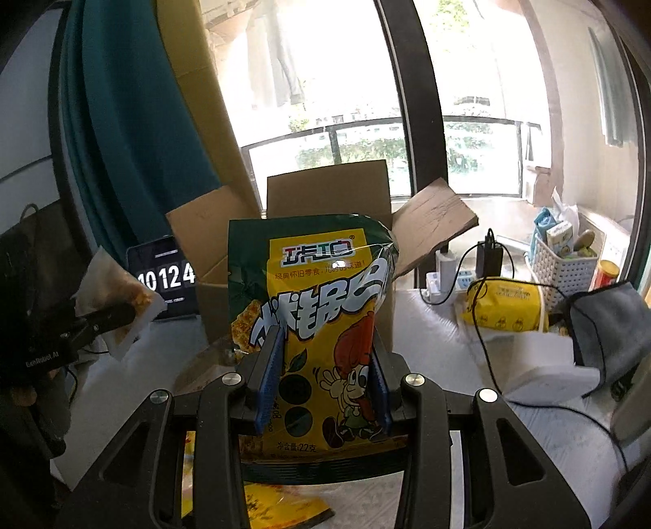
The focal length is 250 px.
Question: Farther one, pixel <523, 275> or pixel <380, 186>?
Answer: pixel <380, 186>

Question: Farther one, pixel <182, 147> or pixel <326, 464>?
Answer: pixel <182, 147>

Question: Farther one, pixel <335, 86> or pixel <221, 347>?
Answer: pixel <335, 86>

Question: Could you work out the distance between pixel <523, 275> and pixel <306, 136>? (Unit: mm) Leave out the unit.
Answer: 1815

